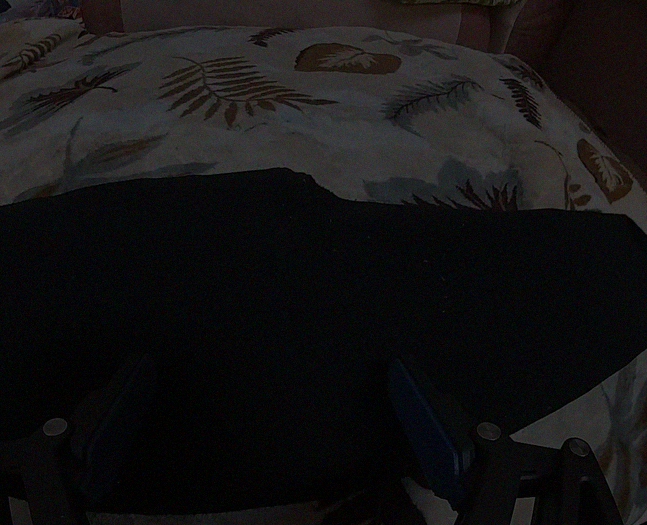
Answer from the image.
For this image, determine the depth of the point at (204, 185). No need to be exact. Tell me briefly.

16 cm from the camera.

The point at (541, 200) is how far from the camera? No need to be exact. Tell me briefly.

About 23 cm.

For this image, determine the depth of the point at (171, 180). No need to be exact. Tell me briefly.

About 16 cm from the camera.

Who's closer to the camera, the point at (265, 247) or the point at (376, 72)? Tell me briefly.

That would be the point at (265, 247).

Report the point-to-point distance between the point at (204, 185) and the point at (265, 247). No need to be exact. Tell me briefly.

roughly 5 cm

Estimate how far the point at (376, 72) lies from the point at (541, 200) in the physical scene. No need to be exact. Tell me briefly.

That's roughly 24 cm.

